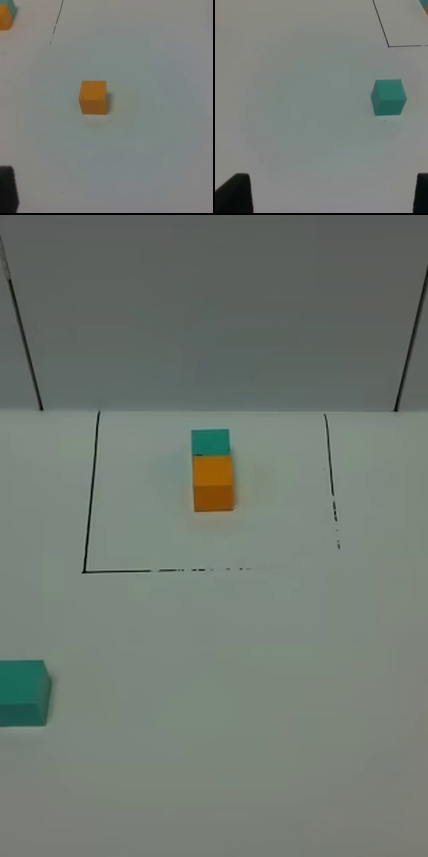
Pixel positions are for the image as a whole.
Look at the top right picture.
Q1. How far is the teal block at (389, 97) displaced sideways from the gripper fingers?
A1. I need to move sideways to line up with the teal block at (389, 97), and the move is 87 mm right.

Q2. How far is the teal block at (389, 97) beyond where the jaws currently end, along the gripper axis?
A2. Only counting the approach direction, the teal block at (389, 97) is forward of the fingertip plane by 282 mm.

